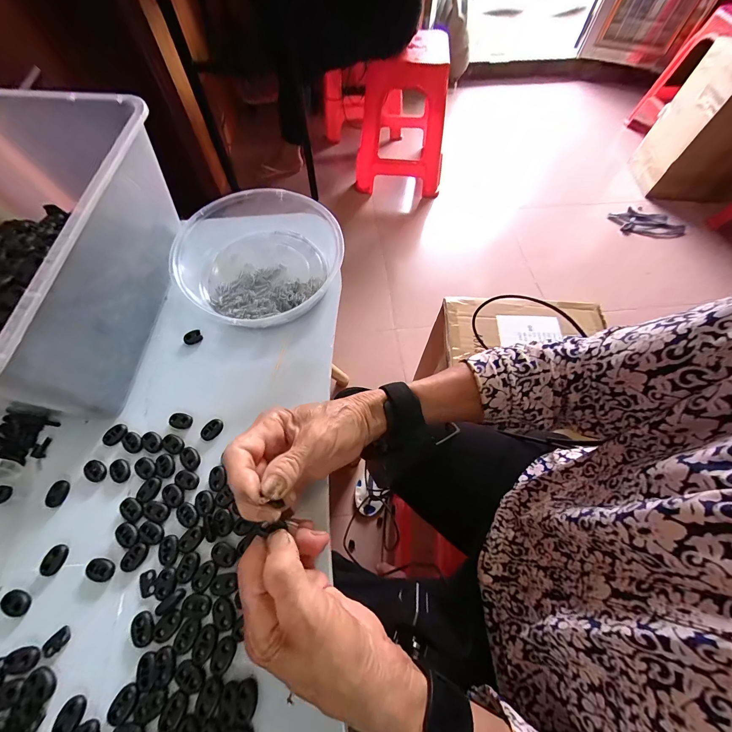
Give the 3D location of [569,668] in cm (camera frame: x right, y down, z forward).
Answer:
(15.2, 22.7, 24.2)

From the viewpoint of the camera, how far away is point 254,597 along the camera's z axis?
20.2 cm

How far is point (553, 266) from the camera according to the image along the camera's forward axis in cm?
163.8

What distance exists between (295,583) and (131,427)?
0.233 meters

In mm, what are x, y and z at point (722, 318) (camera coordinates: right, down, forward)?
(233, -31, 211)

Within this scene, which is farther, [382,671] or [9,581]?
[9,581]

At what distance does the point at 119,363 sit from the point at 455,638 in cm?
37.4

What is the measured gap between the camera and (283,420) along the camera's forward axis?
9.93 inches

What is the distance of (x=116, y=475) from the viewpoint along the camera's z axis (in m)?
0.291

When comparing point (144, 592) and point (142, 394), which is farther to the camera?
point (142, 394)

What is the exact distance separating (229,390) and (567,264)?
1831 millimetres

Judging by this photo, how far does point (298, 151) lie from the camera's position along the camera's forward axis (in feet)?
5.596

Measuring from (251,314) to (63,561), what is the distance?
266mm

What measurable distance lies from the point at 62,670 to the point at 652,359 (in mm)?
491

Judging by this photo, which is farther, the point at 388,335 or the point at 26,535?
the point at 388,335

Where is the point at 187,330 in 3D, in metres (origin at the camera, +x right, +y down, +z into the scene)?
(-0.197, -0.039, 0.356)

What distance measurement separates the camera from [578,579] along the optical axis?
26.4 centimetres

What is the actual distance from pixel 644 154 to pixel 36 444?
2.696 m

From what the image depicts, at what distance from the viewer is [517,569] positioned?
0.331 metres

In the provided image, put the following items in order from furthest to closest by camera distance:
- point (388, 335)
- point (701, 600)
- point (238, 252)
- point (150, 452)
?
point (388, 335)
point (238, 252)
point (150, 452)
point (701, 600)

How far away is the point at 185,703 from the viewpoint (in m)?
0.224

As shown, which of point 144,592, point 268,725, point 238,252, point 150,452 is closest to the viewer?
point 268,725

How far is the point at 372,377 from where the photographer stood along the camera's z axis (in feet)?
3.835
